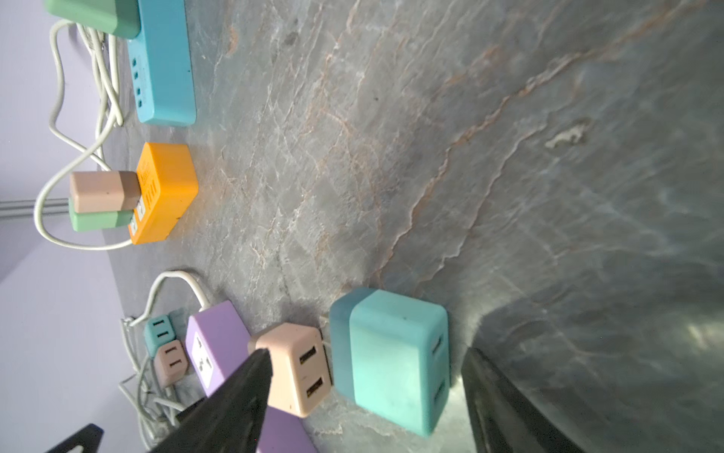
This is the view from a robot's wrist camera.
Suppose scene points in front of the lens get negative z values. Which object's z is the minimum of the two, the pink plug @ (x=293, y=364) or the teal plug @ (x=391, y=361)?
The pink plug
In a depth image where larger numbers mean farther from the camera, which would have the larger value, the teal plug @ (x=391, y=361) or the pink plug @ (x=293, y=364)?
The pink plug
